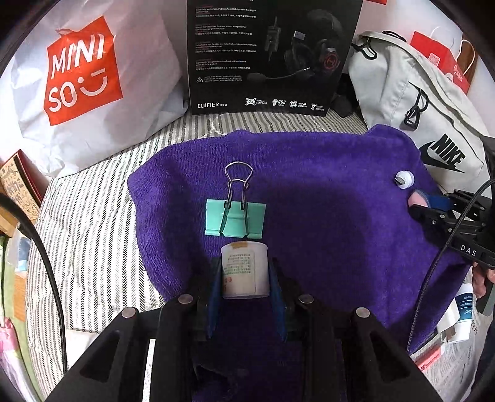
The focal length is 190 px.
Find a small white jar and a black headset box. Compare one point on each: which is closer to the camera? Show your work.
Small white jar: pixel (245, 269), depth ≈ 10.1 cm
Black headset box: pixel (272, 56), depth ≈ 16.8 cm
Compare the depths: 10.1 < 16.8
Closer: small white jar
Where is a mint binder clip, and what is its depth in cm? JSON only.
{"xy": [235, 221], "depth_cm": 13.2}
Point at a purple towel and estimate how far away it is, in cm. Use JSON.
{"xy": [325, 216], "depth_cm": 15.5}
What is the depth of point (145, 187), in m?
0.123
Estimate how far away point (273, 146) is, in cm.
15.9
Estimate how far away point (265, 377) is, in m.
0.088
